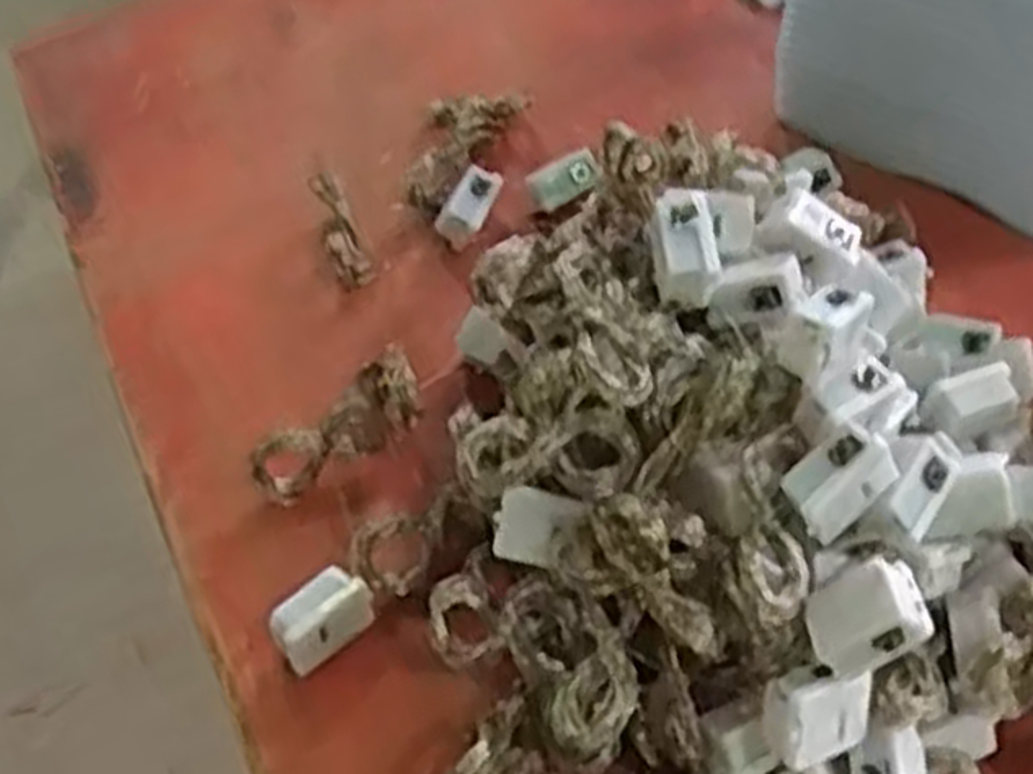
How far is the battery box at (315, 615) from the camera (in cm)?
35.6
